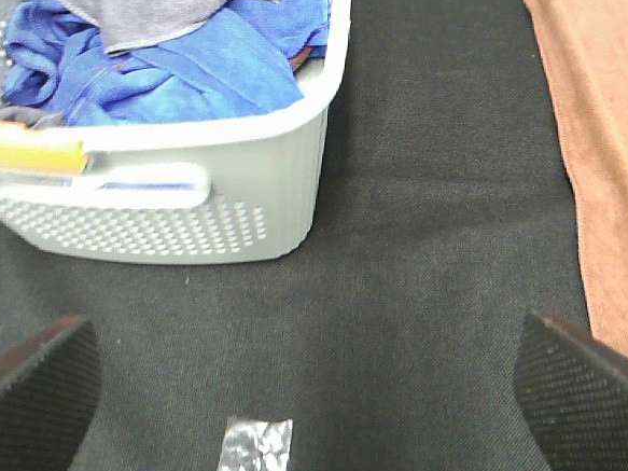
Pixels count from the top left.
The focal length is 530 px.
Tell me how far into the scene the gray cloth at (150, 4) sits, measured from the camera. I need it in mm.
440 mm.

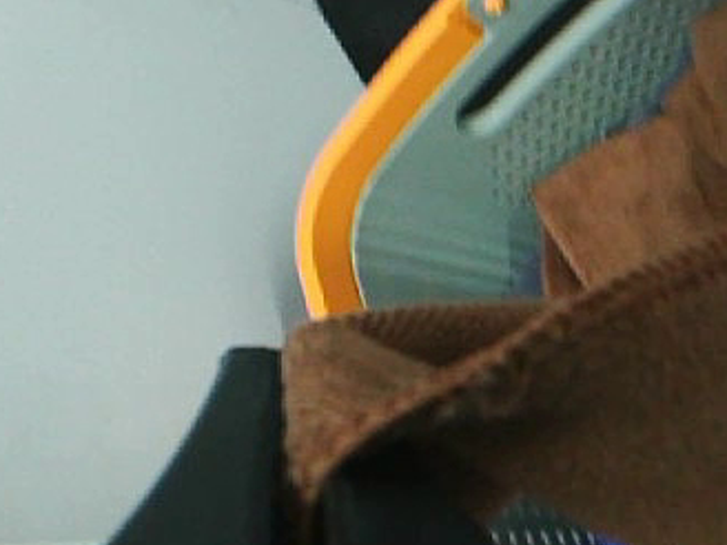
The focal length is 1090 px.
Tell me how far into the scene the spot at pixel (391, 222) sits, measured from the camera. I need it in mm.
487 mm.

